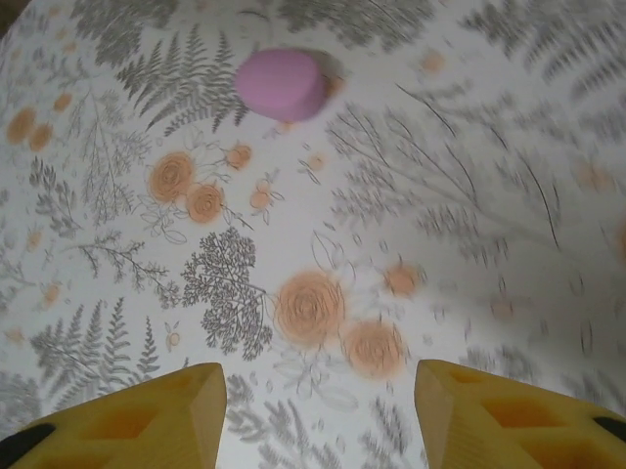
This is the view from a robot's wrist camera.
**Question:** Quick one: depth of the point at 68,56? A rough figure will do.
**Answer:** 38 centimetres

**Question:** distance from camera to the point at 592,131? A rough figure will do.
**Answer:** 19 centimetres

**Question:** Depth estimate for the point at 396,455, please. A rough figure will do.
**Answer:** 18 centimetres

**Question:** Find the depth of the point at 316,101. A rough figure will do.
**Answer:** 24 centimetres

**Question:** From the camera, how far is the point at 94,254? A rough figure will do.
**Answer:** 29 centimetres

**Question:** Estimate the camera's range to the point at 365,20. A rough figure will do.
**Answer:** 26 centimetres

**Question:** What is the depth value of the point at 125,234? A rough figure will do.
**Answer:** 28 centimetres

